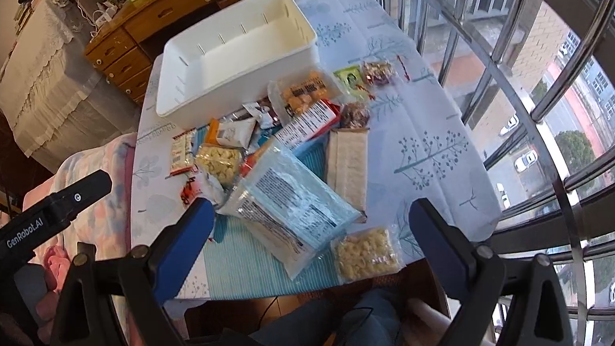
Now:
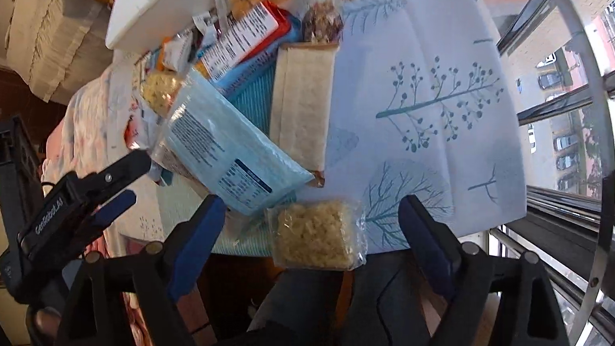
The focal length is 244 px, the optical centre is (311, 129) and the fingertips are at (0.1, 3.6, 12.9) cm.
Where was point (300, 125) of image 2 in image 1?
[349, 181]
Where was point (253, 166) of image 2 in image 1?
[323, 208]
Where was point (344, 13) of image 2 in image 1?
[364, 109]
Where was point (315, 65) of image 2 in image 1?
[356, 142]
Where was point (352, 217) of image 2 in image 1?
[391, 236]
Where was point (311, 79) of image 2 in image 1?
[354, 151]
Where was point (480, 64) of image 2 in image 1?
[452, 131]
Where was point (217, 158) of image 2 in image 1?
[296, 204]
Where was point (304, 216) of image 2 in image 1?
[359, 241]
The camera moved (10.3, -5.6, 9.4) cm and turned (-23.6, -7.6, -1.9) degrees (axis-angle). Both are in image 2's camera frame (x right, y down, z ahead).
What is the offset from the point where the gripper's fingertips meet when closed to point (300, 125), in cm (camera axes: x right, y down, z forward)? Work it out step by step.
Match in image 1: (349, 181)
Lens distortion: small
With the camera's turn undone = (349, 181) rotated by (23.6, 7.6, 1.9) degrees = (383, 81)
Disparity in x = 383 − 300 = 83 px
Pixels from centre = 383 − 311 = 72 px
Depth = (focal length × move right − pixels from centre × move ahead) / disparity = (244 × 10.3 − 72 × 9.4) / 83 = (2513.2 − 676.8) / 83 = 1836.4 / 83 = 22.1 cm
Right of the camera = (x − centre x) × depth / focal length = (300 − 311) × 22.1 / 244 = -1.0 cm
Down from the camera = (y − centre y) × depth / focal length = (125 − 129) × 22.1 / 244 = -0.4 cm
From the fingertips = (right, down, depth) − fingertips = (-1.0, -0.4, 22.1) − (0.1, 3.6, 12.9) = (-1.1, -4.0, 9.2) cm
Between the fingers? no
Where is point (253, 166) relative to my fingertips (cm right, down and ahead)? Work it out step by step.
Match in image 1: (323, 208)
Lens distortion: small
With the camera's turn undone = (323, 208) rotated by (23.6, 7.6, 1.9) degrees = (354, 106)
Disparity in x = 354 − 253 = 101 px
Pixels from centre = 354 − 311 = 43 px
Depth = (focal length × move right − pixels from centre × move ahead) / disparity = (244 × 10.3 − 43 × 9.4) / 101 = (2513.2 − 404.2) / 101 = 2109 / 101 = 20.9 cm
Right of the camera = (x − centre x) × depth / focal length = (253 − 311) × 20.9 / 244 = -5.0 cm
Down from the camera = (y − centre y) × depth / focal length = (166 − 129) × 20.9 / 244 = 3.2 cm
From the fingertips = (right, down, depth) − fingertips = (-5.0, 3.2, 20.9) − (0.1, 3.6, 12.9) = (-5.1, -0.4, 8.0) cm
Between the fingers? no
